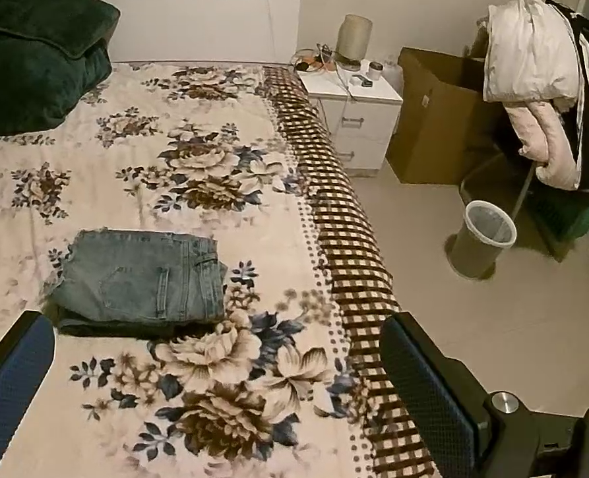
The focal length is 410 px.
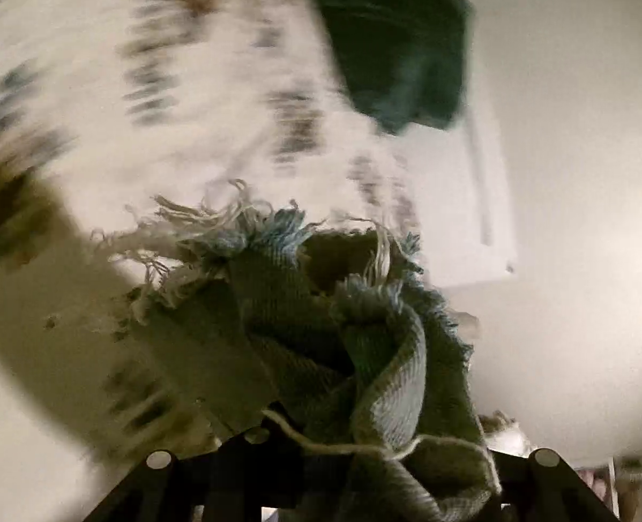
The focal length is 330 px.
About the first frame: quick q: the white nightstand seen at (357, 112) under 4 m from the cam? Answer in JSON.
{"answer": true}
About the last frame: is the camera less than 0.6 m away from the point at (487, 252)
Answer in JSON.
{"answer": false}
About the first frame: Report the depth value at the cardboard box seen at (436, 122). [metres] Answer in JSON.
{"answer_m": 1.81}
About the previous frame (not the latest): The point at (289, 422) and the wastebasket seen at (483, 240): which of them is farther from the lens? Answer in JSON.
{"answer": "wastebasket seen at (483, 240)"}
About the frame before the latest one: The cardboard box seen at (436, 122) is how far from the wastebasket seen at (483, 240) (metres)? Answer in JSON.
{"answer_m": 0.63}
